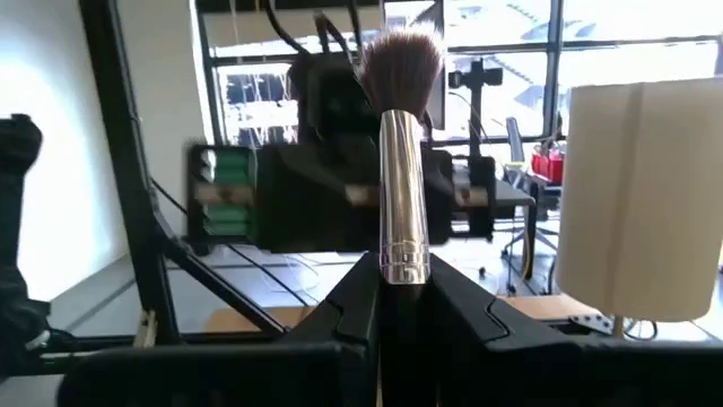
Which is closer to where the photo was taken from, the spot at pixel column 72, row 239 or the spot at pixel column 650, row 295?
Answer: The spot at pixel column 650, row 295
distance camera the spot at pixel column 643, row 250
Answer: Around 0.4 metres
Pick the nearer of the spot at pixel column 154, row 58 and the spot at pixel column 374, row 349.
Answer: The spot at pixel column 374, row 349
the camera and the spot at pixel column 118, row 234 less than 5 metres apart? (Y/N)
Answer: Y
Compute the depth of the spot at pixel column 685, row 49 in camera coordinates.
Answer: Around 3.1 metres
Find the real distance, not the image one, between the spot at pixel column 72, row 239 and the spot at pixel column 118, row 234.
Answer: Around 0.5 metres
